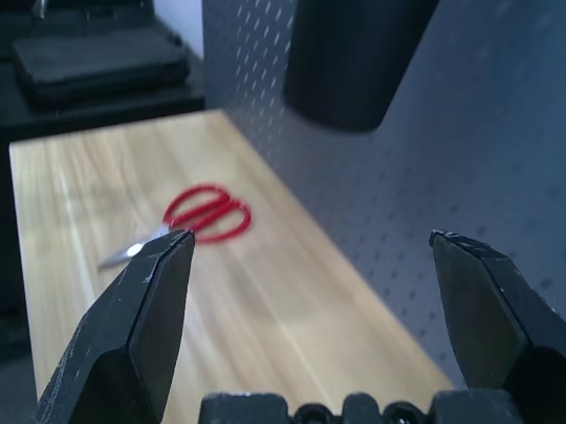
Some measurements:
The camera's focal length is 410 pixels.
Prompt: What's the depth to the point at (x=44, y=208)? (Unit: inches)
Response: 17 in

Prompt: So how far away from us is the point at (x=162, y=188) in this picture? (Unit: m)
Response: 0.49 m

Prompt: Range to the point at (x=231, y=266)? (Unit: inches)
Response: 16 in

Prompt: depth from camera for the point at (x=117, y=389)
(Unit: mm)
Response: 77 mm

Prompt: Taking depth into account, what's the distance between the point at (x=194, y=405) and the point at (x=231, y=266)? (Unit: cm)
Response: 14 cm

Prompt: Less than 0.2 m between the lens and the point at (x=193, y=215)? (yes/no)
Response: no

